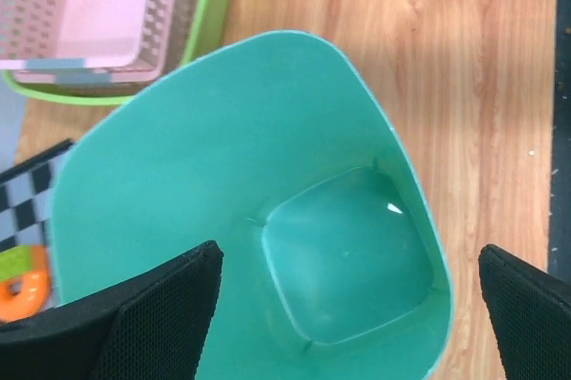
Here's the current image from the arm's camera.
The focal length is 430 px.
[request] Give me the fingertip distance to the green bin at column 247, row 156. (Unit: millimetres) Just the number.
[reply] 244
